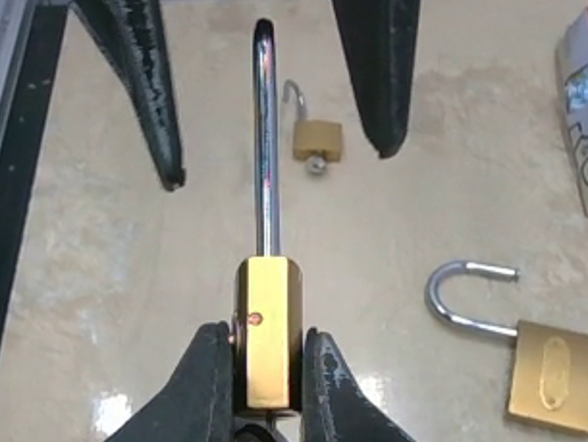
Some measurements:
[request] I want to know how far the surface at <347, 55> is from the camera. Answer in a sentence.
[reply] From the viewpoint of this photo, the surface at <347, 55> is 18.3 centimetres away.
[request] How far off is the surface at <292, 53> from whoever took this picture? Answer in a sentence.
[reply] The scene depth at the surface at <292, 53> is 65.6 centimetres.
[request] Can you tell if the surface at <118, 417> is closer to the camera than the surface at <22, 26>? (yes/no)
[reply] Yes
[request] What's the camera depth reading for the surface at <344, 242>? Answer in a sentence.
[reply] The distance between the lens and the surface at <344, 242> is 53.4 centimetres.
